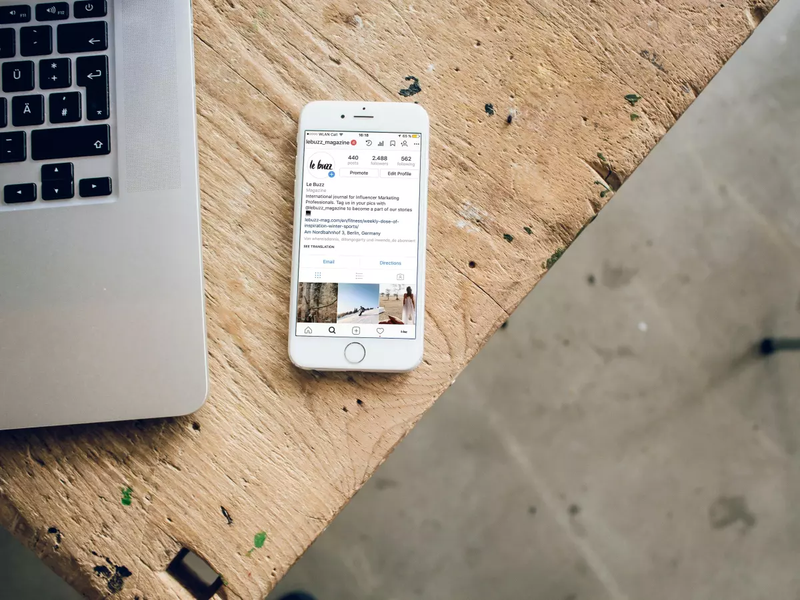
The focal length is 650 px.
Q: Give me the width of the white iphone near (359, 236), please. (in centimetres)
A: 7.1 centimetres
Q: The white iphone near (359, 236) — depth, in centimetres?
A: 35.7 centimetres
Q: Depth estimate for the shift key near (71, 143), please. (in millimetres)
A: 320 millimetres
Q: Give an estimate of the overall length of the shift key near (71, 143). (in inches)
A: 1.6 inches
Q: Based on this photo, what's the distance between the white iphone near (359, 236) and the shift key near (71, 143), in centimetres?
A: 15.0 centimetres
